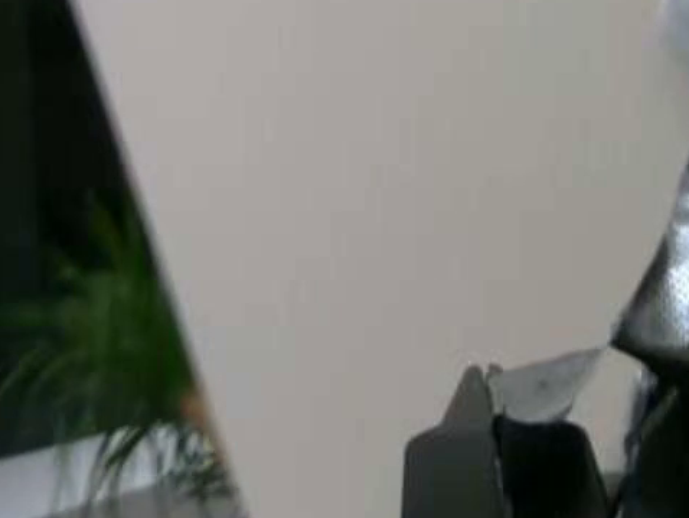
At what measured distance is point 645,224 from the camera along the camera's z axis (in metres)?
0.267

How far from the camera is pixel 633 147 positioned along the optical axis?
0.269 m

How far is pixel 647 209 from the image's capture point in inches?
10.43

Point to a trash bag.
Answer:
(558, 380)

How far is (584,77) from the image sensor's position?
28.9cm

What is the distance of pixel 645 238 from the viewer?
0.876 feet
